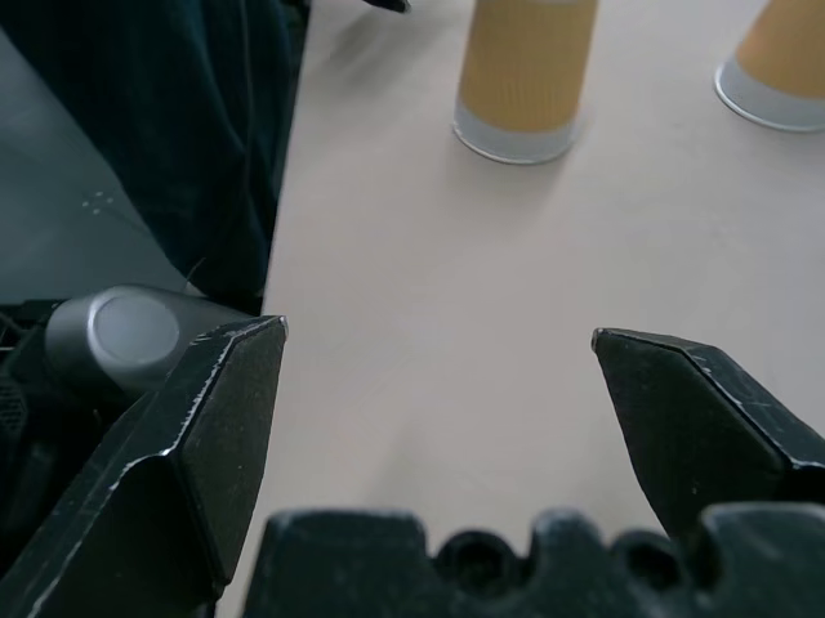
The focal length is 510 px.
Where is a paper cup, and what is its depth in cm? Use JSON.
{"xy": [529, 48], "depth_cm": 22.3}
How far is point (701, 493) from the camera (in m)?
0.070
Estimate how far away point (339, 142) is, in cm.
27.8
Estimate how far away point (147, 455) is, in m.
0.056
